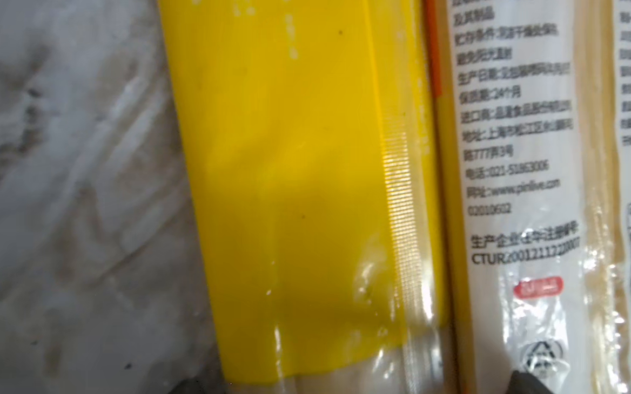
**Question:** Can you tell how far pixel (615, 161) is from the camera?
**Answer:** 9.5 cm

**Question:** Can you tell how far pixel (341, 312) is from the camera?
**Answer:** 8.8 cm

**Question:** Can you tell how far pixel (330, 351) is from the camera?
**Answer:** 8.8 cm

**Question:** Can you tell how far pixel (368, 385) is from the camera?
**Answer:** 9.0 cm

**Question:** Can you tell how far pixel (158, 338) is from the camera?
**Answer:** 9.8 cm

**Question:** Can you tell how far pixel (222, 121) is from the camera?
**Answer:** 8.4 cm

